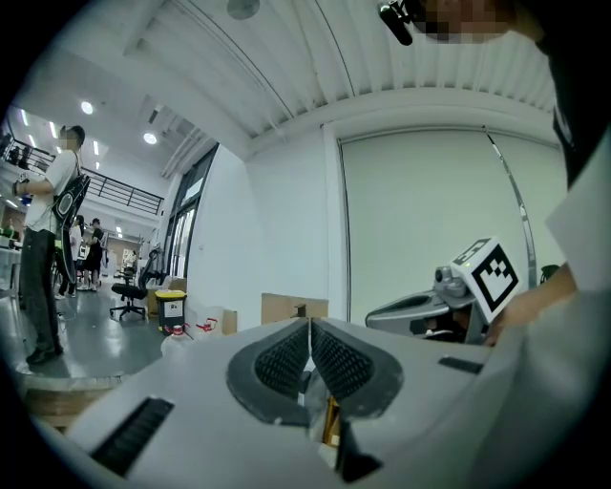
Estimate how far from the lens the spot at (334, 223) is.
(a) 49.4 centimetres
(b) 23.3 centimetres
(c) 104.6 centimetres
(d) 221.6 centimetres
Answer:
(c) 104.6 centimetres
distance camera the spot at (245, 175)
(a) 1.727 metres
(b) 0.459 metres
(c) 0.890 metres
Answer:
(a) 1.727 metres
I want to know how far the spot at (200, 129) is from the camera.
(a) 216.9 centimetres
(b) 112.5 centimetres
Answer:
(b) 112.5 centimetres
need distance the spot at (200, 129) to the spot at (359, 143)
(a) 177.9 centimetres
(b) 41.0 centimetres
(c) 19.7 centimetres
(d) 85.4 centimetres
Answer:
(a) 177.9 centimetres
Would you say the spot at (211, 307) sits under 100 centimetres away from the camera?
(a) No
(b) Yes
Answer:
(a) No
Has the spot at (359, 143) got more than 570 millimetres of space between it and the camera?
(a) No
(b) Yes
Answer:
(b) Yes
